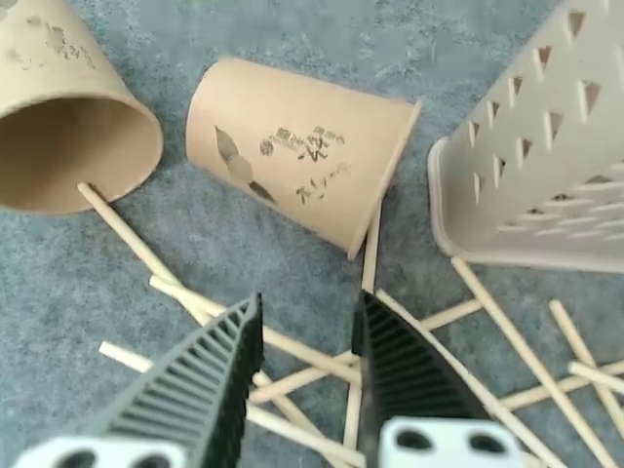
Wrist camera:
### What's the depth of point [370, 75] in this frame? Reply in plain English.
Seen from the camera, point [370, 75] lies at a depth of 24.7 centimetres.

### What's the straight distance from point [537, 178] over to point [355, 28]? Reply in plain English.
Measured point to point, point [537, 178] and point [355, 28] are 15.5 centimetres apart.

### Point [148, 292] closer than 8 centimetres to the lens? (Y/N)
N.

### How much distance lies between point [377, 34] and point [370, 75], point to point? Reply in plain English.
The distance of point [377, 34] from point [370, 75] is about 2.9 centimetres.

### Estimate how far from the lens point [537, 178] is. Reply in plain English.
Seen from the camera, point [537, 178] lies at a depth of 14.8 centimetres.

